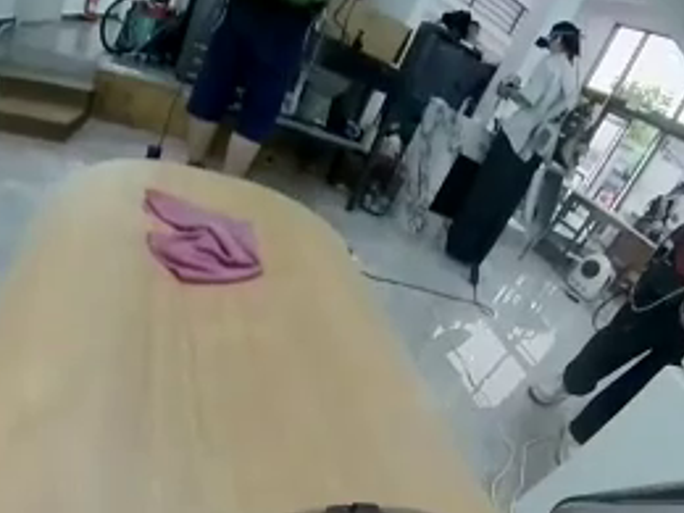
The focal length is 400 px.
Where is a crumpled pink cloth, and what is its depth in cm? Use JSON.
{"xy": [201, 240], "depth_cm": 51.2}
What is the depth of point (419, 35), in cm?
238.6
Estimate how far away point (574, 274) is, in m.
3.360
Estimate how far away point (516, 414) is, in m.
1.365
